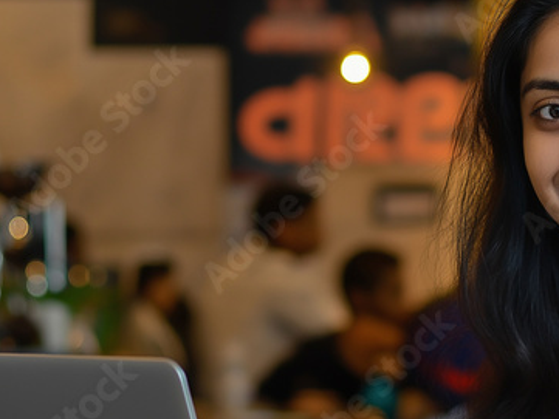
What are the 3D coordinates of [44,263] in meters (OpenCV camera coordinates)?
(-0.96, 0.22, 6.29)

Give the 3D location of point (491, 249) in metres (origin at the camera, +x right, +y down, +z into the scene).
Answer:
(0.27, 0.05, 1.85)

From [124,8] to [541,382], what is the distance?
6859 millimetres

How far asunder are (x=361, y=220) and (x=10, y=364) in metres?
7.48

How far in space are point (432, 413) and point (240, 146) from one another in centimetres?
380

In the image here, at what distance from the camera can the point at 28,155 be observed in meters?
8.61

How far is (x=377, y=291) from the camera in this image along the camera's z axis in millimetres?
5124

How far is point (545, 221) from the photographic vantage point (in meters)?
1.85

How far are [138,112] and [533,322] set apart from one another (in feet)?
22.5

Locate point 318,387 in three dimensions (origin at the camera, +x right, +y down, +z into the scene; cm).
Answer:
(14, 64, 535)

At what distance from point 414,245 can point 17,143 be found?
2.33m

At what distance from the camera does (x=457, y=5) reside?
819 centimetres

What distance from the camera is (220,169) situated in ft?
28.3

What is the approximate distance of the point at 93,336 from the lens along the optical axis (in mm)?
6034

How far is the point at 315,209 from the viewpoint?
19.0ft

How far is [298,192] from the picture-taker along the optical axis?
6838 millimetres

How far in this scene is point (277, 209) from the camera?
20.1ft

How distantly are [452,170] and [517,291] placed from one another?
223mm
